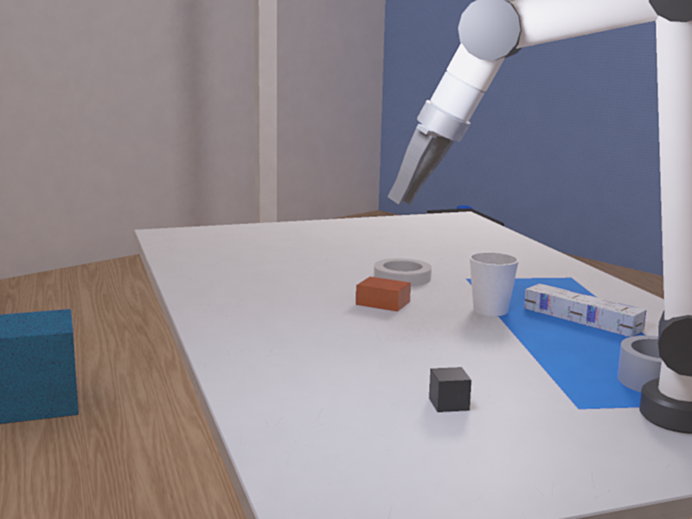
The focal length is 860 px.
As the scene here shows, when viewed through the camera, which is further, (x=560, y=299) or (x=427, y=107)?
(x=560, y=299)

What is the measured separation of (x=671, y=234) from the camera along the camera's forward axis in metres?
1.00

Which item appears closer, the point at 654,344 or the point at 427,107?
the point at 427,107

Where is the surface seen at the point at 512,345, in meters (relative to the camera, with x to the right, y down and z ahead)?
(0.253, 0.131, 1.299)

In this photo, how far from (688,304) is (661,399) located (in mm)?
123

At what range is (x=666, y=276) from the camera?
3.345ft

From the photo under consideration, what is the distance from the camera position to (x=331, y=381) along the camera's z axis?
1155mm

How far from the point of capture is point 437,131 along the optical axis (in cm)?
105.9

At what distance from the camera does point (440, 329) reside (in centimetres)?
136.3

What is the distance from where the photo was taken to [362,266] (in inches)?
67.08

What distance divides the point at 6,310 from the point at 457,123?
312.5 centimetres

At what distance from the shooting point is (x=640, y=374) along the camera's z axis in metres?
1.14

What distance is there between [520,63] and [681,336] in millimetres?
4084

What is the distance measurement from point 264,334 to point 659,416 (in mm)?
586

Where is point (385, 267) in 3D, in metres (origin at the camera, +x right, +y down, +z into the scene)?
(0.076, 0.016, 1.650)

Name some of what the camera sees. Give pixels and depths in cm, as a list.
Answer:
- cube [450,389]: 106.1 cm

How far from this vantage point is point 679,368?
101.4 cm

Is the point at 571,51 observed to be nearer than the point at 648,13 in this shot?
No
